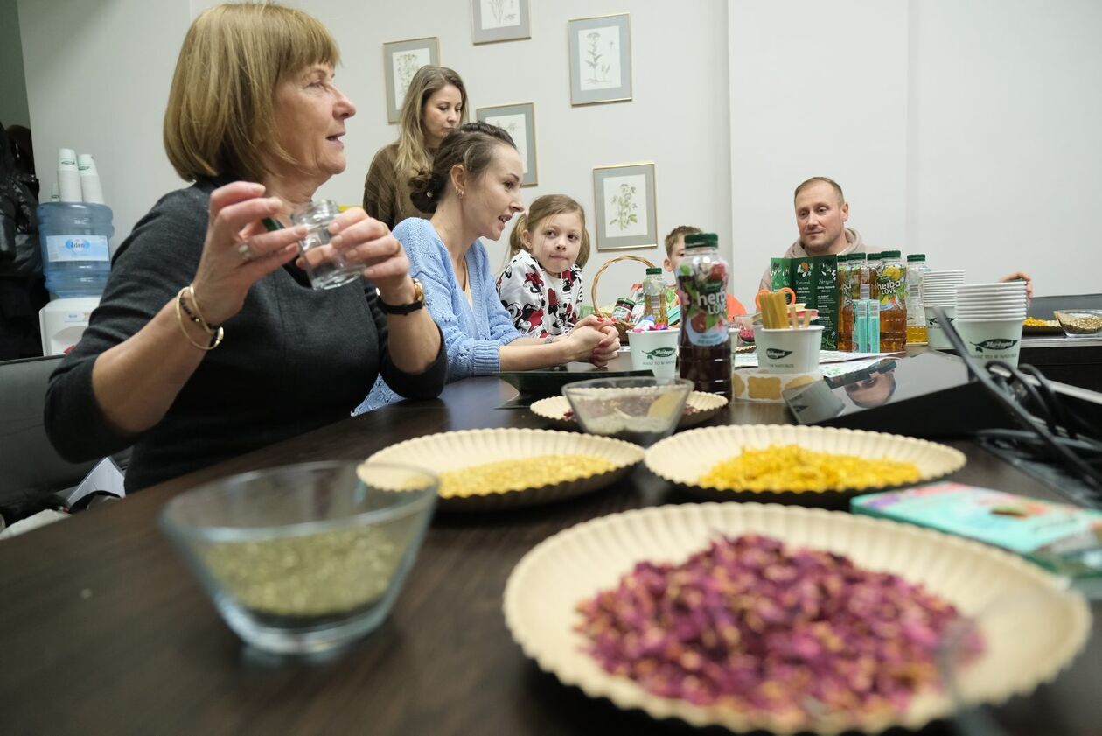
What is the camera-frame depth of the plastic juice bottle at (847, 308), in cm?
166.3
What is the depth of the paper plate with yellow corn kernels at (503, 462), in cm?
67.2
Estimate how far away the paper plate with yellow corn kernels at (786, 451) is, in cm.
62.0
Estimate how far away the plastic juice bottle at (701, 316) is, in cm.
104.3
